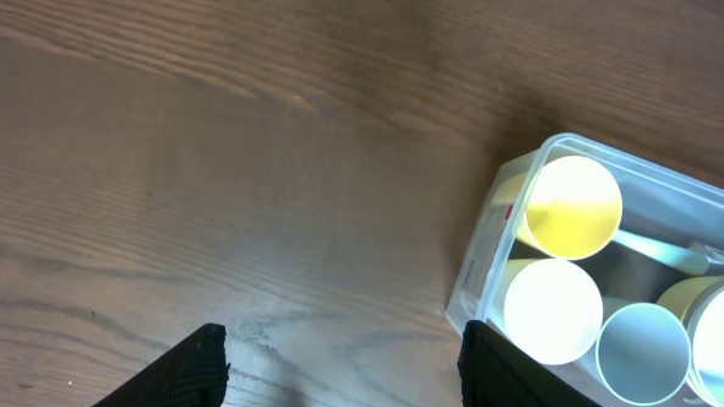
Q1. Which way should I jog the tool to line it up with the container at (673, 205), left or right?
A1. Right.

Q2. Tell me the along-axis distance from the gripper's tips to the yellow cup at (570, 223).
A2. Approx. 21.5 cm.

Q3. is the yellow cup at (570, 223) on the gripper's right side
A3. Yes.

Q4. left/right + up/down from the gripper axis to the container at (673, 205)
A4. Right: 29.0 cm, down: 7.9 cm.

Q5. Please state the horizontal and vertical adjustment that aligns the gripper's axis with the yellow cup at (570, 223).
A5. Right: 19.5 cm, down: 8.8 cm.

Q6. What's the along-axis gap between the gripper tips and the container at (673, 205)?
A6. Approx. 23.2 cm.

